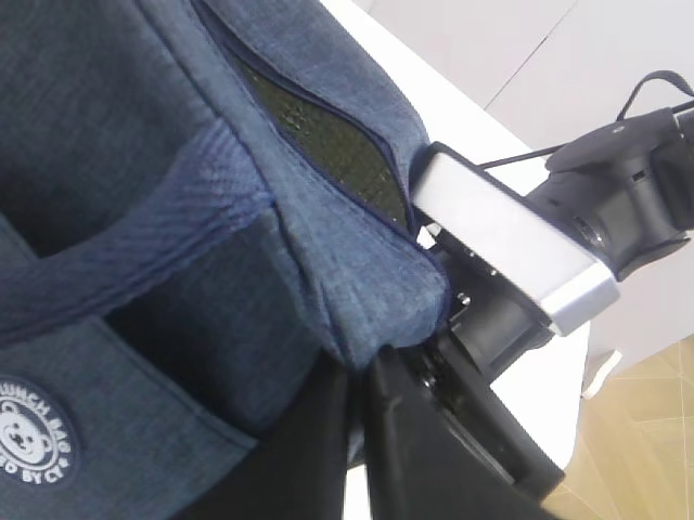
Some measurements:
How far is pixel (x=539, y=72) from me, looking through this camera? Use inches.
The camera is 41.3 in from pixel (x=539, y=72).
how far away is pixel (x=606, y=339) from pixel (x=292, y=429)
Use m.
That's roughly 1.493 m.
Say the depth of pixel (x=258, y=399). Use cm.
The depth is 10.9 cm.
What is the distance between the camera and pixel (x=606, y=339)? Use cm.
Estimated at 139.3 cm.
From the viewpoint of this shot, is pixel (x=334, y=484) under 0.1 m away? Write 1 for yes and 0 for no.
1
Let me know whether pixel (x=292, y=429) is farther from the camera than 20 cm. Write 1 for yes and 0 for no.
0
